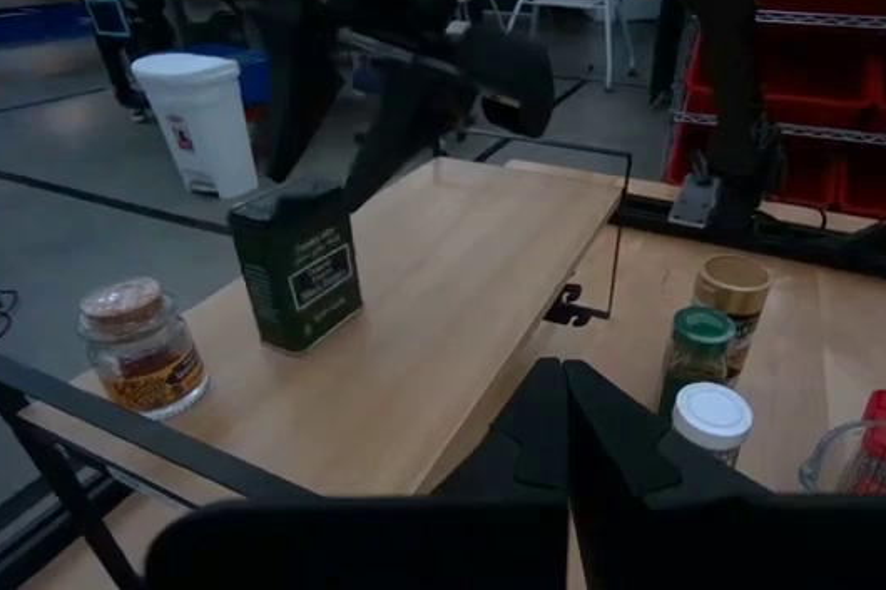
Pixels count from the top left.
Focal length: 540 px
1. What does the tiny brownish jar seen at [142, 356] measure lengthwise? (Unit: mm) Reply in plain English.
The longest side of the tiny brownish jar seen at [142, 356] is approximately 65 millimeters.
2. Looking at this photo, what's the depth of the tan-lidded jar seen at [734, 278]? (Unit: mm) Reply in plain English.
From the lens, the tan-lidded jar seen at [734, 278] is about 444 millimeters away.
